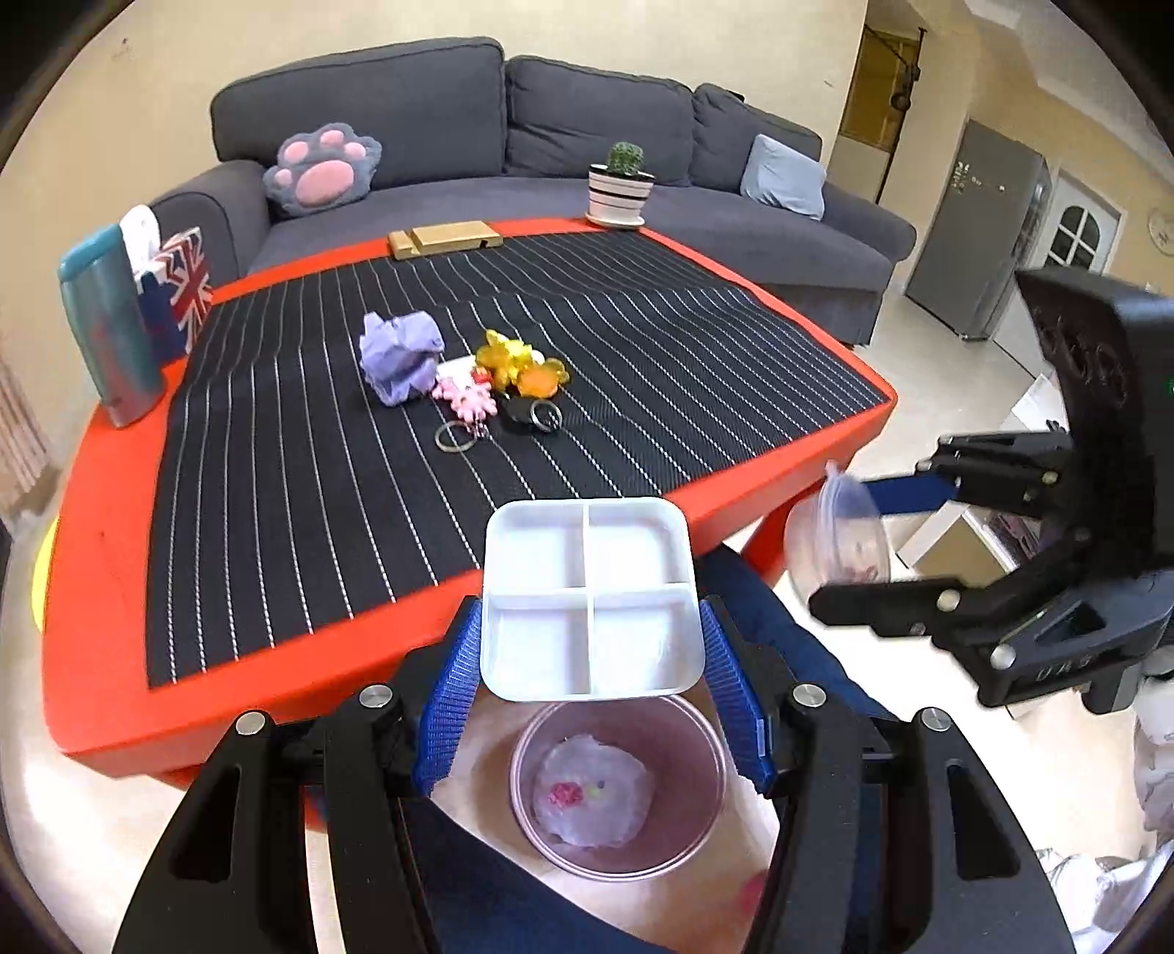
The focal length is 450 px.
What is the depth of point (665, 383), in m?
0.31
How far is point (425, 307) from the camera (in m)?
0.34
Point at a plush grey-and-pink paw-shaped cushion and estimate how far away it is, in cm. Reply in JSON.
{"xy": [323, 166], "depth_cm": 65.3}
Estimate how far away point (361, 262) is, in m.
0.41
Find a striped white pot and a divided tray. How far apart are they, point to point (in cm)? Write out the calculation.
Striped white pot: pixel (613, 200), depth ≈ 53.2 cm
Divided tray: pixel (588, 601), depth ≈ 11.1 cm
Offset in the image plane ≈ 44.2 cm
Depth offset = 53.2 - 11.1 = 42.1 cm
Distance = √(offset in the image plane² + depth offset²) = √(44.2² + 42.1²) = 61.0 cm
